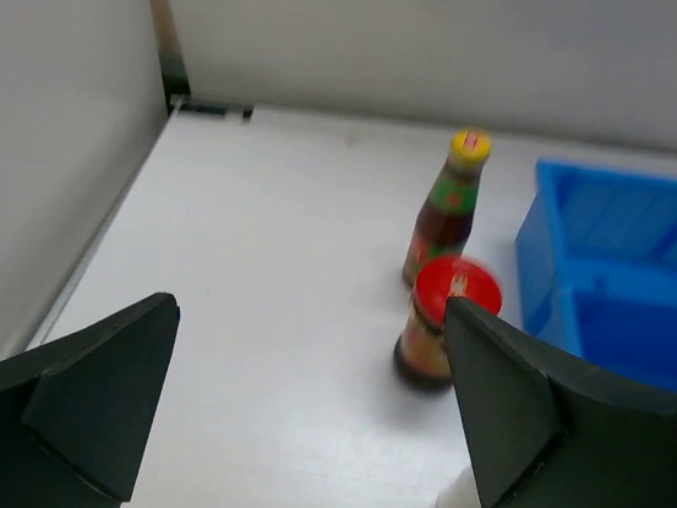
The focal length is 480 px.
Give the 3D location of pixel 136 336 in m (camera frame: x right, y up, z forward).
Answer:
(-0.051, -0.021, 0.120)

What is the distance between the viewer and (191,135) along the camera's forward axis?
0.667 meters

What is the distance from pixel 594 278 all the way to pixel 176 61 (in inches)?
24.43

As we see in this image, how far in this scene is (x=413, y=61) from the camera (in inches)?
25.50

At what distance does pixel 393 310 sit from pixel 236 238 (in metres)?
0.199

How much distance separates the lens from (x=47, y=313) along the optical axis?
0.513 meters

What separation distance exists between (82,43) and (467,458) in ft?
1.891

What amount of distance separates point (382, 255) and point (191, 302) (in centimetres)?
21.7

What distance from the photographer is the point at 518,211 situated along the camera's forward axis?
0.608 meters

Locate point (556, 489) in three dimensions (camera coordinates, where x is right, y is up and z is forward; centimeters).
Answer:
(3.5, -3.8, 7.8)

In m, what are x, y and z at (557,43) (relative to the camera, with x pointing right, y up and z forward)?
(0.272, 0.262, 0.599)

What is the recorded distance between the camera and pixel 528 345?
0.330ft

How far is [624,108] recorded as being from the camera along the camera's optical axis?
0.656m

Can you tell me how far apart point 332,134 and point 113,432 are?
615 mm

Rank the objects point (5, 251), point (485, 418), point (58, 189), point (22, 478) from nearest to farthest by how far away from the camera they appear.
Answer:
point (22, 478), point (485, 418), point (5, 251), point (58, 189)

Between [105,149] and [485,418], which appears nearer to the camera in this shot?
[485,418]

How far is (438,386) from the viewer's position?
436 millimetres

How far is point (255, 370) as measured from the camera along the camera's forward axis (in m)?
0.460

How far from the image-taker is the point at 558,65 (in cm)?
62.1

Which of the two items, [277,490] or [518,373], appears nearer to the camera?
[518,373]

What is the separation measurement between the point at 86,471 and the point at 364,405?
369 mm

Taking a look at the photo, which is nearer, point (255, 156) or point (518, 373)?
point (518, 373)

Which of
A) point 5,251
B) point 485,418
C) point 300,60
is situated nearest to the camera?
point 485,418
